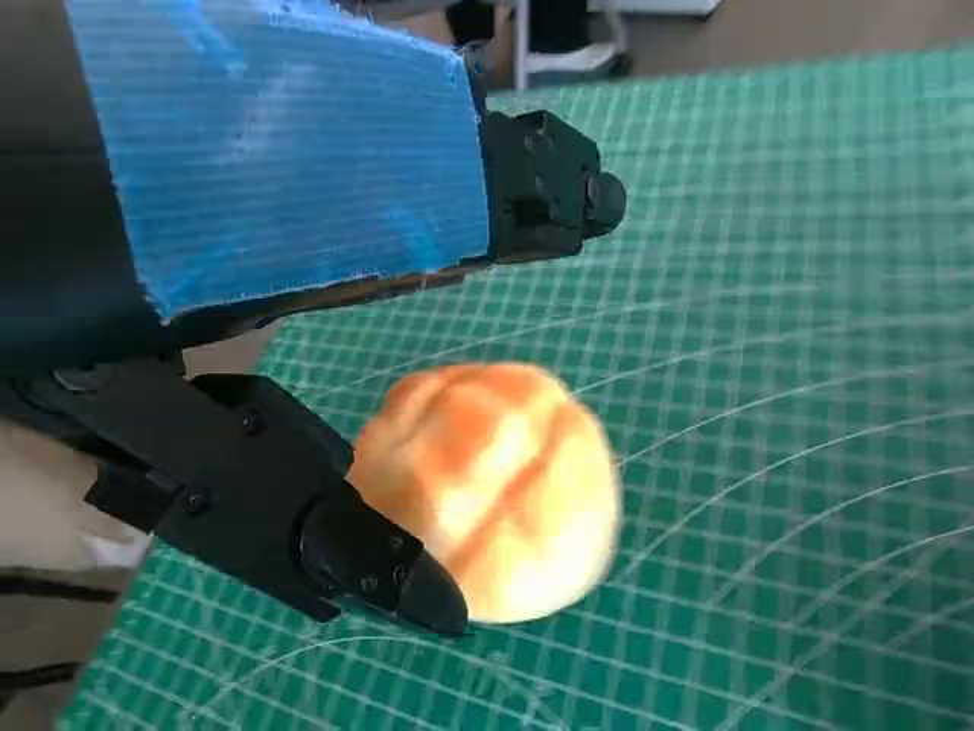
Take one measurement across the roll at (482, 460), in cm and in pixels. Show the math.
Real size: about 7.7 cm
Edges: (406, 376), (594, 585)
Size in pixels = sqrt((594 - 406)^2 + (585 - 376)^2) = 281 px
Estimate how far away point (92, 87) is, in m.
0.049
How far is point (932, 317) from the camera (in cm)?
18.1
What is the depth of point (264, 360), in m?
0.265
